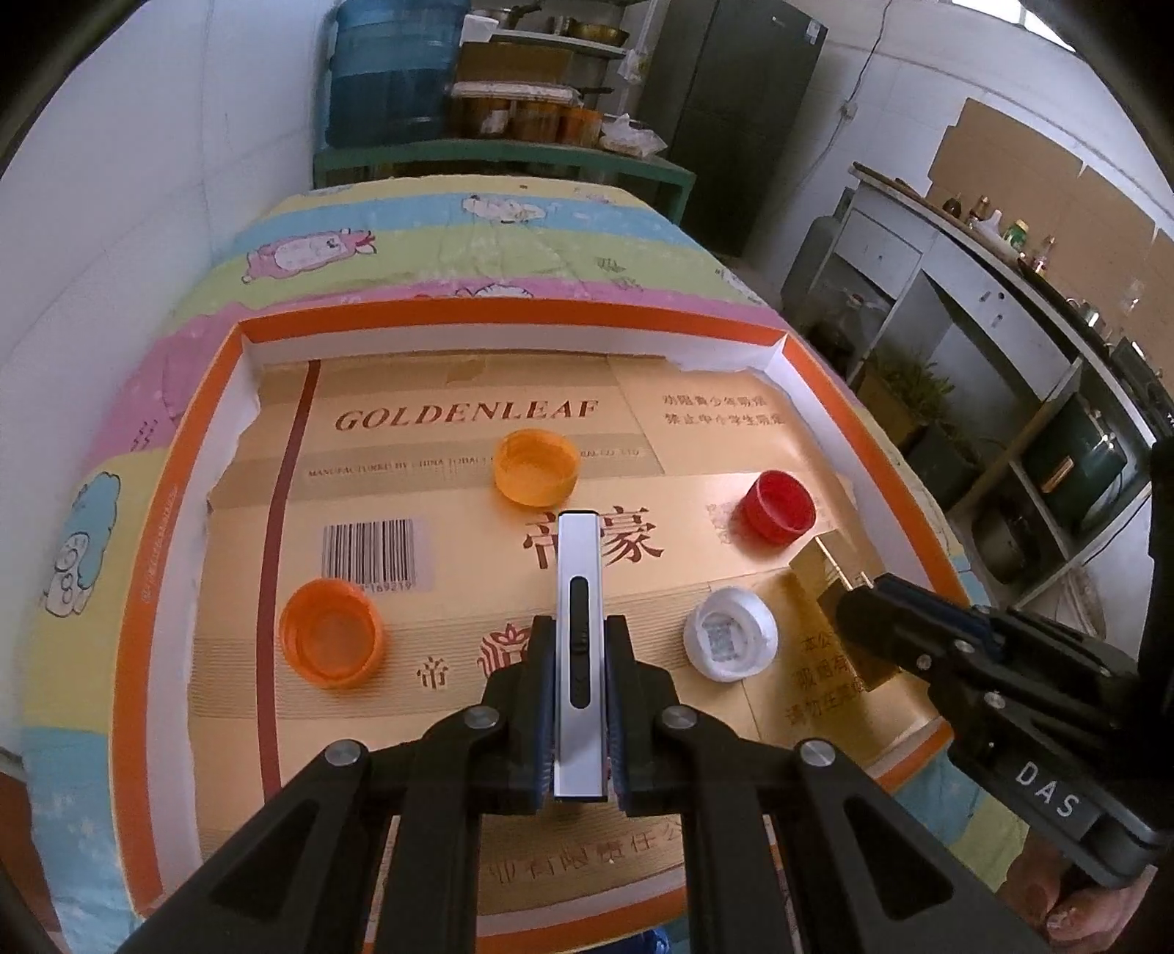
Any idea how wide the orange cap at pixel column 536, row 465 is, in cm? 3 centimeters.
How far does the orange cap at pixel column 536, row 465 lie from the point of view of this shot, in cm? 16 centimeters.
